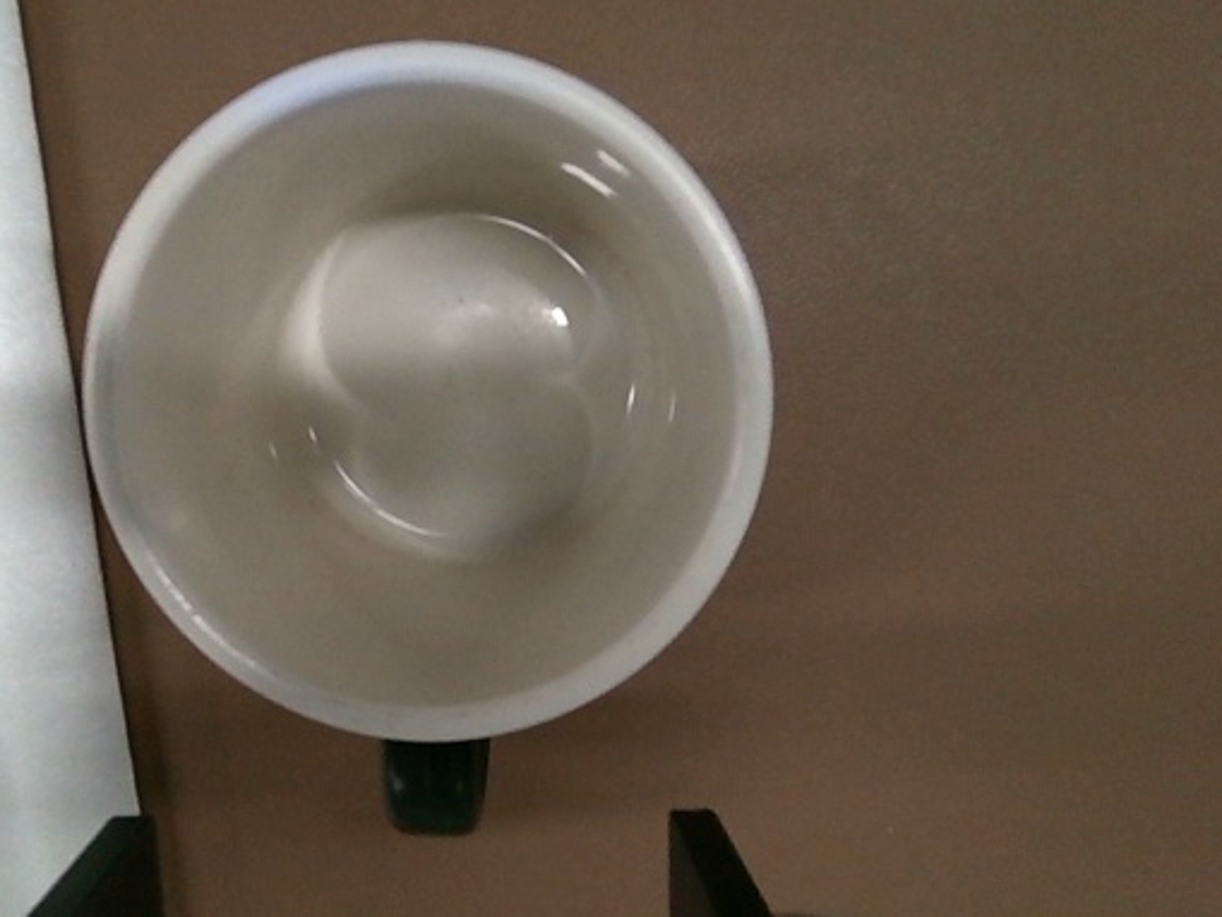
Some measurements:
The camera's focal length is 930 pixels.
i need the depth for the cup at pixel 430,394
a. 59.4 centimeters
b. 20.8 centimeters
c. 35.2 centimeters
b

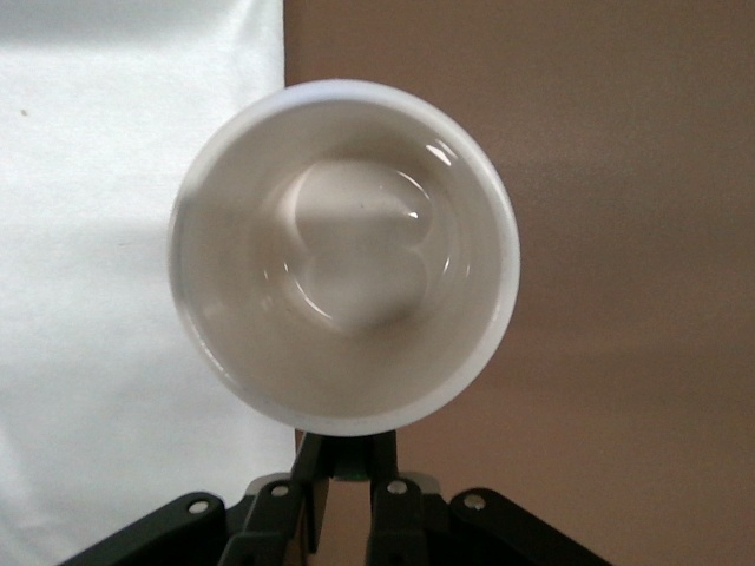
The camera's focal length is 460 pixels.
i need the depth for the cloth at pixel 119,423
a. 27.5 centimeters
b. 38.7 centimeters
a

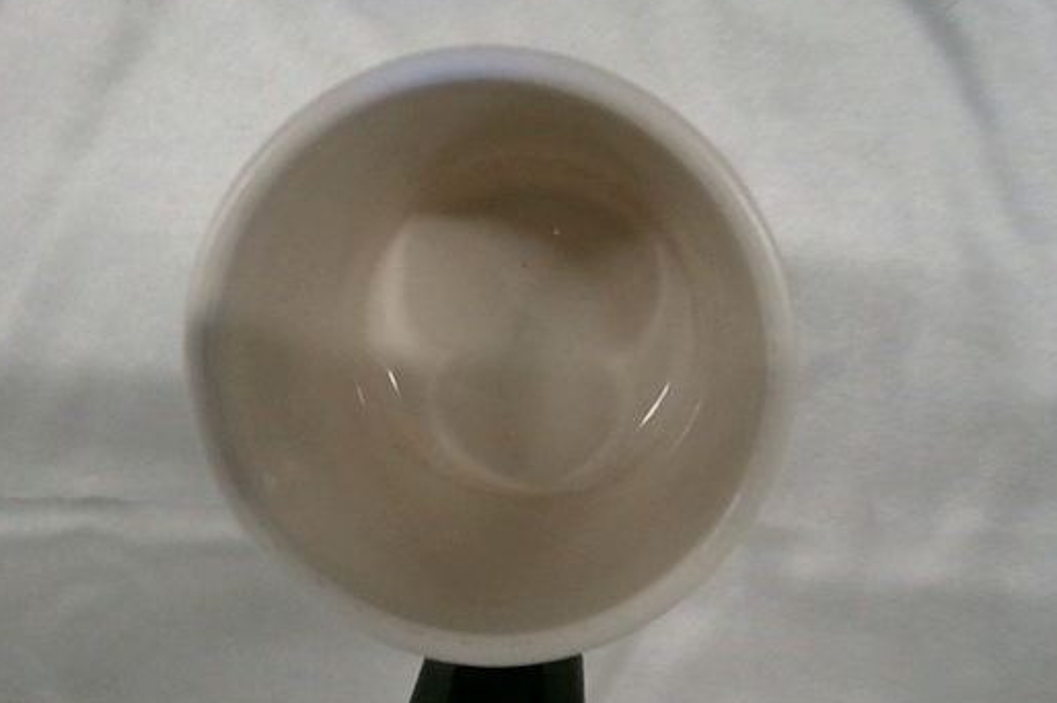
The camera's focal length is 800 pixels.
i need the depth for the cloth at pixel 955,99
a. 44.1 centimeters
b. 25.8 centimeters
b

